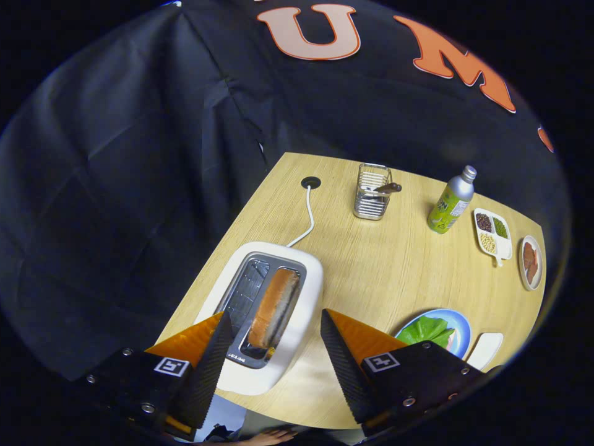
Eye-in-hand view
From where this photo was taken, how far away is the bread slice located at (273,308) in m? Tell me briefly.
0.203 metres or so.
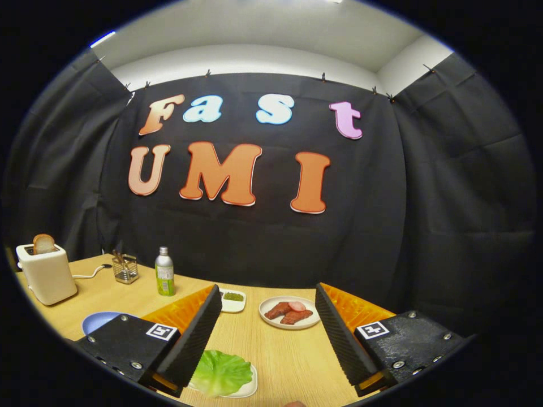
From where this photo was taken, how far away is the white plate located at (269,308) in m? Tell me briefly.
0.482 metres or so.
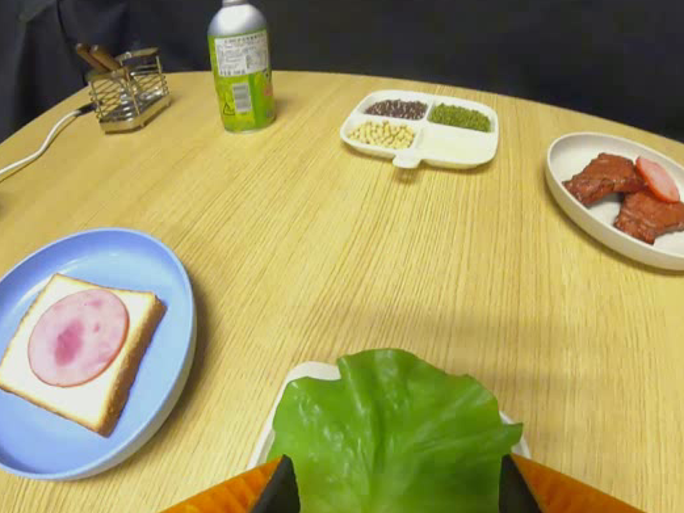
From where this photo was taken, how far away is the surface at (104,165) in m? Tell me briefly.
0.461 metres or so.
